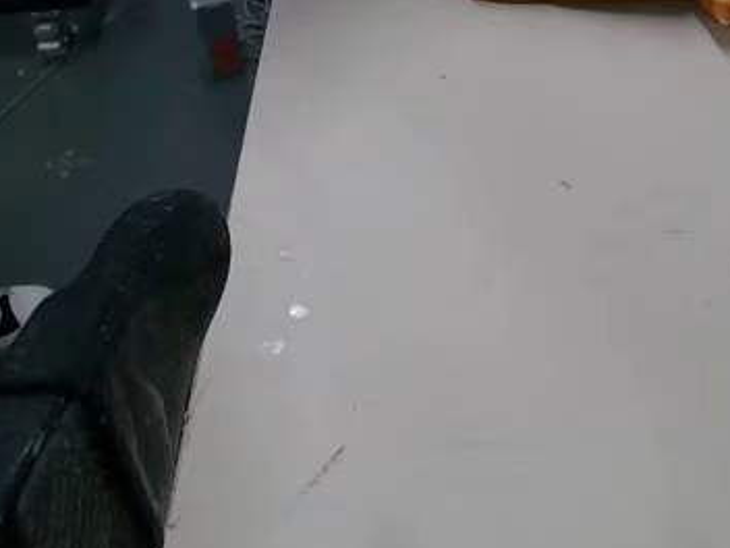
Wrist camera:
Prompt: From where this photo was taken, how far away is pixel 152,407 (centimetres)? Reply in plain English.
Response: The photo places pixel 152,407 at a depth of 7.9 centimetres.

Prompt: how far away is pixel 17,428 from the camera in this shot
Report lengths in centimetres. Reply in plain English.
Response: Judging by eye, pixel 17,428 is 6.4 centimetres from the camera.

Prompt: Tell me the distance between the camera and pixel 392,283. Report lengths in centimetres. Reply in plain English.
Response: The estimated depth of pixel 392,283 from the camera is 28.0 centimetres.

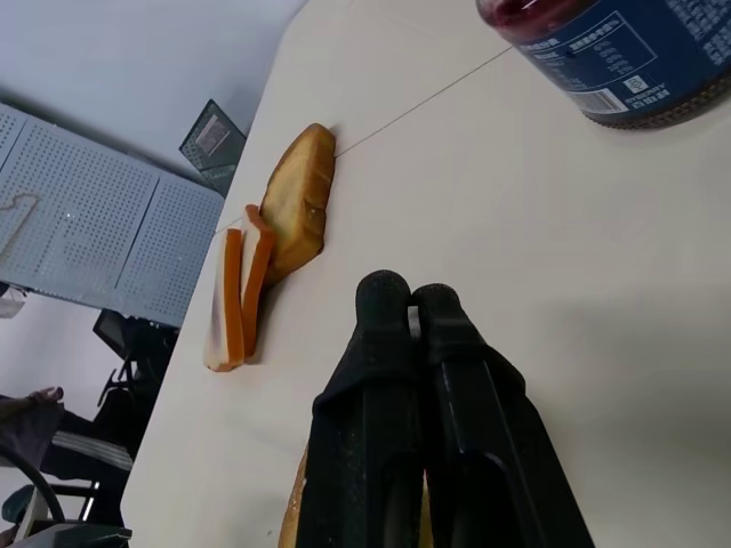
Prompt: From where this photo was taken, how far away is pixel 687,19 (centimetres)? Reply in plain English.
Response: The photo places pixel 687,19 at a depth of 10.4 centimetres.

Prompt: how far away is pixel 209,168 from the camera in this shot
Report lengths in centimetres. Reply in plain English.
Response: Judging by eye, pixel 209,168 is 117.3 centimetres from the camera.

Prompt: Tell me the distance between the camera and pixel 168,179. Report lengths in centimetres. Reply in plain English.
Response: The estimated depth of pixel 168,179 from the camera is 141.6 centimetres.

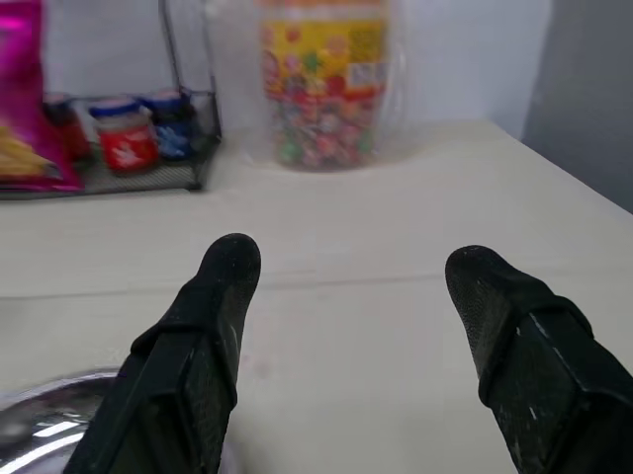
Prompt: From where this photo was taken, how far away is pixel 115,385 (centimetres)? Reply in plain English.
Response: The photo places pixel 115,385 at a depth of 6.1 centimetres.

Prompt: how far away is pixel 113,163 from the camera in this shot
Report lengths in centimetres. Reply in plain English.
Response: Judging by eye, pixel 113,163 is 44.5 centimetres from the camera.

Prompt: Tell me the distance between the camera and pixel 558,364. Report lengths in centimetres. Reply in plain English.
Response: The estimated depth of pixel 558,364 from the camera is 6.1 centimetres.

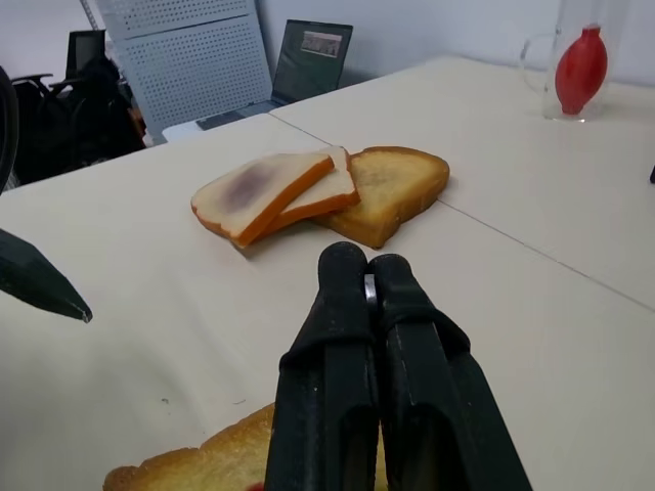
Prompt: From where this photo was taken, how far away is pixel 155,398 (centimetres)? Reply in plain English.
Response: The photo places pixel 155,398 at a depth of 22.4 centimetres.

Prompt: how far away is pixel 67,179 from the camera in this shot
Report lengths in centimetres. Reply in plain English.
Response: Judging by eye, pixel 67,179 is 52.4 centimetres from the camera.

Prompt: Tell me the distance between the camera and pixel 342,49. Report lengths in centimetres. Reply in plain English.
Response: The estimated depth of pixel 342,49 from the camera is 91.5 centimetres.

